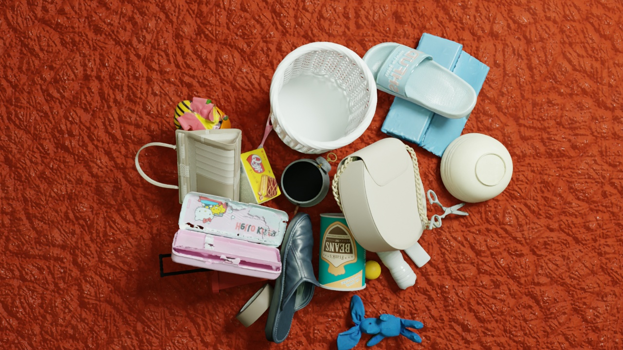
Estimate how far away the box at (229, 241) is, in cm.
81.9
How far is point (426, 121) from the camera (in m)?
0.918
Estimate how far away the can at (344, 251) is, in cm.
91.9
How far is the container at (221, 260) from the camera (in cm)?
90.2
